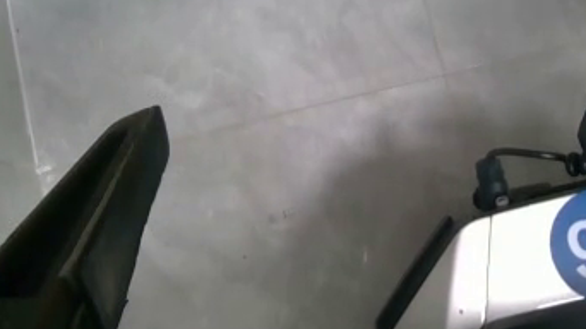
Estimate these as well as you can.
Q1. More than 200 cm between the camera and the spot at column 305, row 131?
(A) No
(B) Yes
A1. A

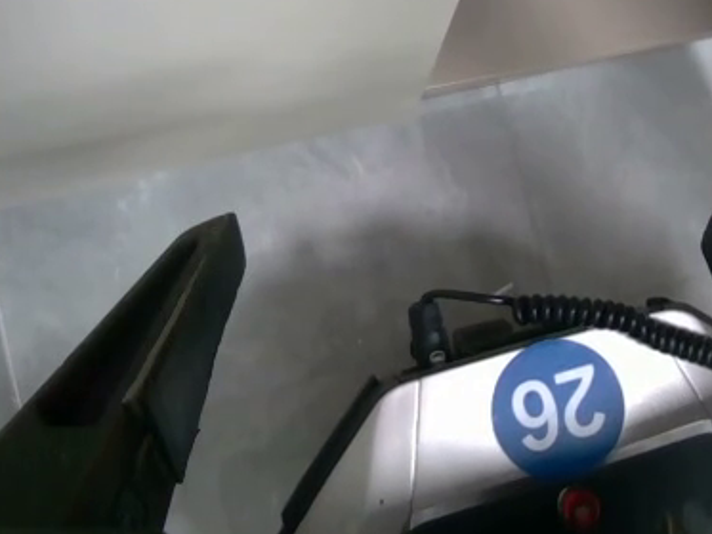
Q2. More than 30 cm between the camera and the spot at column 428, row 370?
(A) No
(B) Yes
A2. B

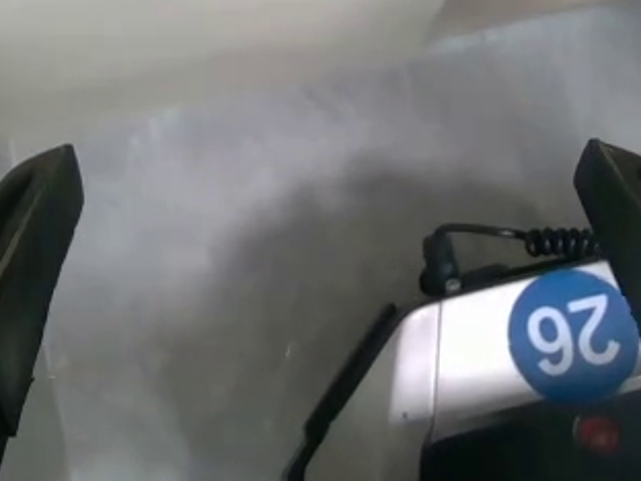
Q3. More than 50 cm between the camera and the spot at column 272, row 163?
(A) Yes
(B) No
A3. A

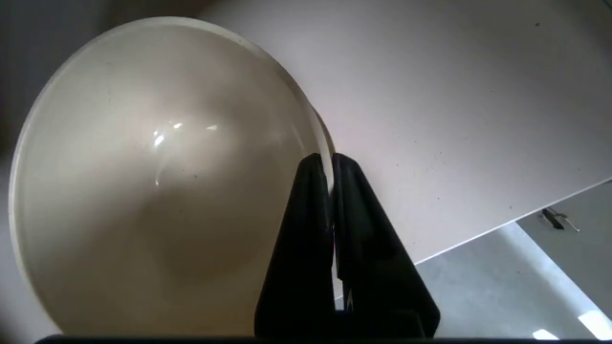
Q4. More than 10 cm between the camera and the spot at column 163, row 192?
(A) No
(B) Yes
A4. B

